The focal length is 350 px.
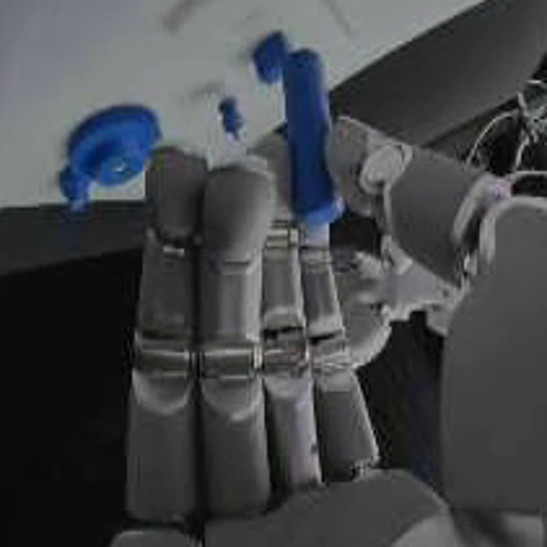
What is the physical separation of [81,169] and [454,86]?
0.438 meters

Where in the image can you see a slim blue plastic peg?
[309,149]

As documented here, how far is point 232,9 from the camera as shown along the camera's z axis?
6.53 inches

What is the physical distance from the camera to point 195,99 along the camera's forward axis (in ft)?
0.757

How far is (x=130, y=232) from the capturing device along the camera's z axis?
431 mm

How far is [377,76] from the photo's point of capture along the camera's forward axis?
30.8 centimetres

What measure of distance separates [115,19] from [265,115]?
171 mm

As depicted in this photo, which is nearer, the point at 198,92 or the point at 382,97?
the point at 198,92

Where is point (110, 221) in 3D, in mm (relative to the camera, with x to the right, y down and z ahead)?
(-180, -43, 371)

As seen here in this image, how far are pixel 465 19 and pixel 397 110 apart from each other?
174mm

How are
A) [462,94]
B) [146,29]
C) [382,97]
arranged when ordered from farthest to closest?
[462,94] → [382,97] → [146,29]

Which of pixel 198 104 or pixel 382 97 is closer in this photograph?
pixel 198 104

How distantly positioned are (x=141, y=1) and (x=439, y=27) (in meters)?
0.239

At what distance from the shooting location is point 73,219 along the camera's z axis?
1.039 ft

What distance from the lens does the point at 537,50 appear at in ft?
1.153

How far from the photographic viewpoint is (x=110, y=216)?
0.359 metres

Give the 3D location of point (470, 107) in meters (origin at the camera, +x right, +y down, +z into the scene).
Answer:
(0.336, -0.242, 0.521)

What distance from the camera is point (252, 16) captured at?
0.576ft
